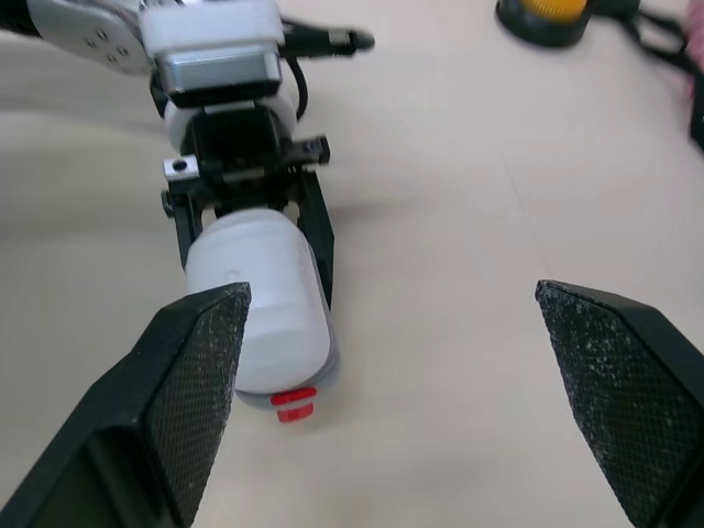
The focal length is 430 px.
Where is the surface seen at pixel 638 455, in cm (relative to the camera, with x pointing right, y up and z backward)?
(4.5, -3.0, -6.7)

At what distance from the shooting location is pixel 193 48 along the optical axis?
15.8cm

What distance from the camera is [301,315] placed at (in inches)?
6.28

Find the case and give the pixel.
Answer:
(263, 308)

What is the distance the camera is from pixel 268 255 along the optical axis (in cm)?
17.0

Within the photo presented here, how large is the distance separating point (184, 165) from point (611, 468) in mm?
194

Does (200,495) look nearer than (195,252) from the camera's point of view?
Yes

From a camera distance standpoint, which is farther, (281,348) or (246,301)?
(281,348)

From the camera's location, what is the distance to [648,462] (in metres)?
0.065

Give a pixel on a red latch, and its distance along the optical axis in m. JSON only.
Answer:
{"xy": [293, 396], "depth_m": 0.159}

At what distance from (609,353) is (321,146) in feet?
0.546

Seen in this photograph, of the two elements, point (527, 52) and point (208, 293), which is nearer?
point (208, 293)

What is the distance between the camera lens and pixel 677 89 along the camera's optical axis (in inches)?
14.96

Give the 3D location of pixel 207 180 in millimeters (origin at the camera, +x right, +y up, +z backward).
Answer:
(-66, 38, -192)

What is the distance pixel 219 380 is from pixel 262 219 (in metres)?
0.106

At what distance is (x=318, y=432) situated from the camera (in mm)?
172

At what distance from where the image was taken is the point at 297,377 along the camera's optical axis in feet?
0.512

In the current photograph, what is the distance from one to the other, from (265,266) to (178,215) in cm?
5.9

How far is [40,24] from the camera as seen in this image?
0.235 m
